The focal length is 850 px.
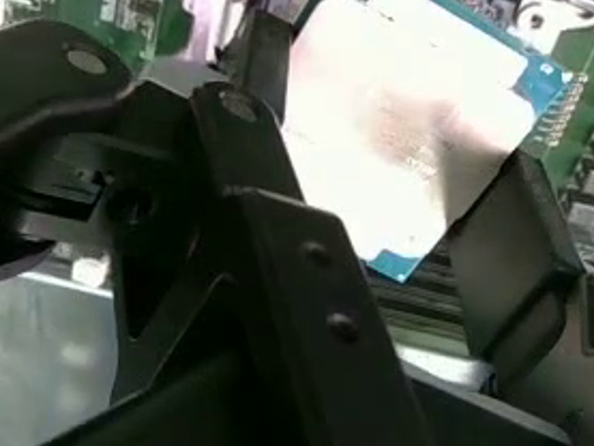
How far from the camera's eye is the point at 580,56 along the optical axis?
209mm

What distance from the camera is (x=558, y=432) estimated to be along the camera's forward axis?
0.323 ft

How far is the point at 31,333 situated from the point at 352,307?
17.9cm

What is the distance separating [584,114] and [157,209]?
0.14m

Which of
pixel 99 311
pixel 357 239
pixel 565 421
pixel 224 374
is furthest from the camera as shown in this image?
pixel 99 311

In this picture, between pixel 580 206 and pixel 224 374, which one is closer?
pixel 224 374

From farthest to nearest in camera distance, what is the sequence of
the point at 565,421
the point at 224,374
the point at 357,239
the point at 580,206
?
the point at 580,206
the point at 357,239
the point at 565,421
the point at 224,374

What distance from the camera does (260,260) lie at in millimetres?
85

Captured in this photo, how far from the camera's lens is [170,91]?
12.1 cm

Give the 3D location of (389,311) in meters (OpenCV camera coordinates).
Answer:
(0.028, 0.027, 0.262)

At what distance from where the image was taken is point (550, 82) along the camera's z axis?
0.480ft

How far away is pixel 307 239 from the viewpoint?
0.09 metres

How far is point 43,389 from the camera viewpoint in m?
0.23

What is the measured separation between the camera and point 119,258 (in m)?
0.11

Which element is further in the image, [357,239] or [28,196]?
[357,239]

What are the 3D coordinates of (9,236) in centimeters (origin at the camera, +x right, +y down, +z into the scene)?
(-3.5, 0.2, 10.6)

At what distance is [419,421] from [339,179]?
0.09 meters

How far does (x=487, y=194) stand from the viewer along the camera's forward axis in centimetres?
15.7

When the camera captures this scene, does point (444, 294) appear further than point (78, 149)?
Yes

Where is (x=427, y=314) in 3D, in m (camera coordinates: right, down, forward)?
(0.040, 0.028, 0.261)

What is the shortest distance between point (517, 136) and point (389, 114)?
23 mm

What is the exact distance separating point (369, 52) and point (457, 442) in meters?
0.08

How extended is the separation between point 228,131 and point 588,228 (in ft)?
0.53
